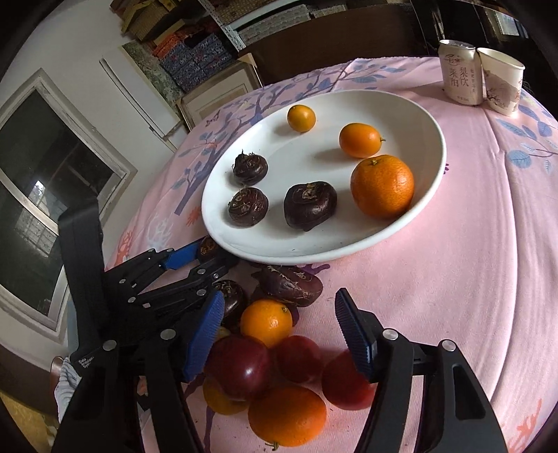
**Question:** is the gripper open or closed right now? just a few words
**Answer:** it's open

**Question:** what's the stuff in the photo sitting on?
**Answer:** a table with a pink patterned cloth

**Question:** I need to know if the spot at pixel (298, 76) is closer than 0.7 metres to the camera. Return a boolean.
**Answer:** True

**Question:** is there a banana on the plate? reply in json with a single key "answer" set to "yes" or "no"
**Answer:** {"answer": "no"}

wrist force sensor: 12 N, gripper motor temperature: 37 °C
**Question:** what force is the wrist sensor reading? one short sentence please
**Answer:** the wrist force sensor reads 12 N.

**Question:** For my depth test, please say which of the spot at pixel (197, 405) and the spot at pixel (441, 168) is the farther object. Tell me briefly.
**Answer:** The spot at pixel (197, 405) is deeper.

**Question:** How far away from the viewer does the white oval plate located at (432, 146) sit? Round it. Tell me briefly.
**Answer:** Maybe 0.13 metres.

